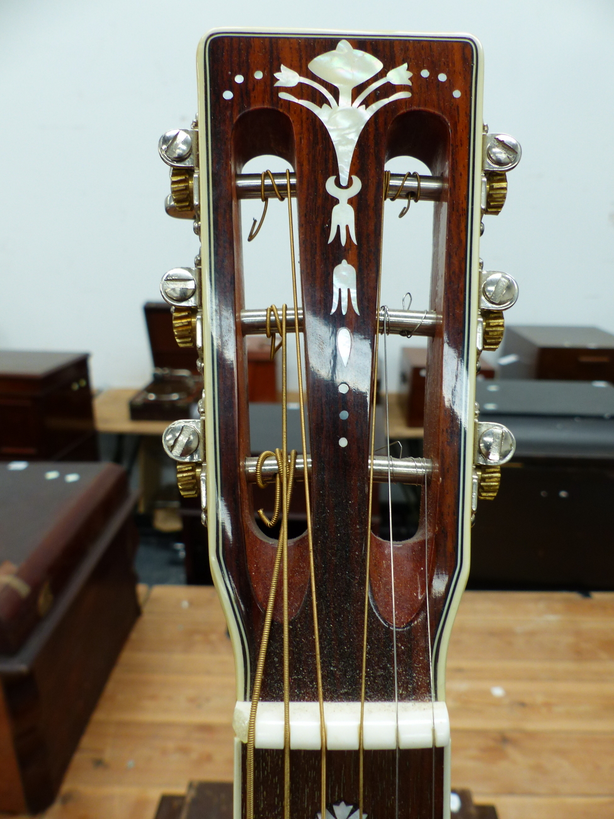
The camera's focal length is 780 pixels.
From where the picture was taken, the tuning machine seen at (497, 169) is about 20.9 cm away.
